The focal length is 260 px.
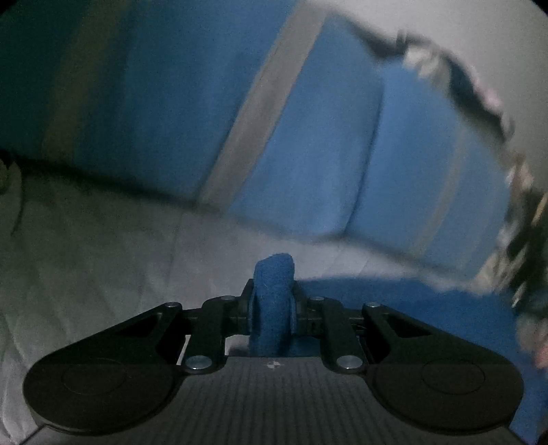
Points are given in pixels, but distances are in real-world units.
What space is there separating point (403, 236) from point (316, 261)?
0.193 metres

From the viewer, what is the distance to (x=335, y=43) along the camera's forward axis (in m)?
0.244

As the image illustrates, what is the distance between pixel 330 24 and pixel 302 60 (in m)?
0.080

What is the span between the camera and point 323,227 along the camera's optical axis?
1.112 ft

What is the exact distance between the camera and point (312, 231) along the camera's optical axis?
1.114 feet

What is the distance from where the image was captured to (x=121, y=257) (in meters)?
0.185

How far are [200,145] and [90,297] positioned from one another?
17.1 centimetres

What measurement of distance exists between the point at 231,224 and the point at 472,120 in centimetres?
64.5

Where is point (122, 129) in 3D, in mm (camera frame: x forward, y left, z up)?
(196, 142, 96)

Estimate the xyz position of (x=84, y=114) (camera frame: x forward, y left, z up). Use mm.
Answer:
(170, 177, 109)

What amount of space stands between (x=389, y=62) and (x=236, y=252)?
0.386 meters

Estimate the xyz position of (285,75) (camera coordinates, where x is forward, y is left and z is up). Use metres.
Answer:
(0.230, -0.012, 0.161)

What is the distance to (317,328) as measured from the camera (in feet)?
0.302

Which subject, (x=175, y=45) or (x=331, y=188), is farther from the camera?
(x=331, y=188)

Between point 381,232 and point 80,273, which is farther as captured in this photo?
point 381,232

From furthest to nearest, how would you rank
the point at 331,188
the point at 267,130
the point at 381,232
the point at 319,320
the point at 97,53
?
the point at 381,232 → the point at 331,188 → the point at 267,130 → the point at 97,53 → the point at 319,320

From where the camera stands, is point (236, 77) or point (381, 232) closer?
point (236, 77)

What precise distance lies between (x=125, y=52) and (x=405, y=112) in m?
0.381

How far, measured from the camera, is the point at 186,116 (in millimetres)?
214

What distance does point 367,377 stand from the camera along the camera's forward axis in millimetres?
54

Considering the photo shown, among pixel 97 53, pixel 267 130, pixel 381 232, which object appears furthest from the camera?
pixel 381 232

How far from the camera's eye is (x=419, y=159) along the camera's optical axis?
348 mm

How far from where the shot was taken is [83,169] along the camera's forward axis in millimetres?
205
